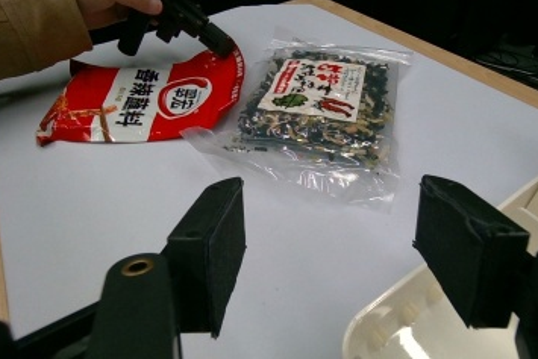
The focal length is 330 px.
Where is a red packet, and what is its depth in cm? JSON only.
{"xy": [120, 105], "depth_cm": 36.7}
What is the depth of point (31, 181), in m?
0.302
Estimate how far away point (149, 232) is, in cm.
26.1
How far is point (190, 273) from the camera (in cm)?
6.7
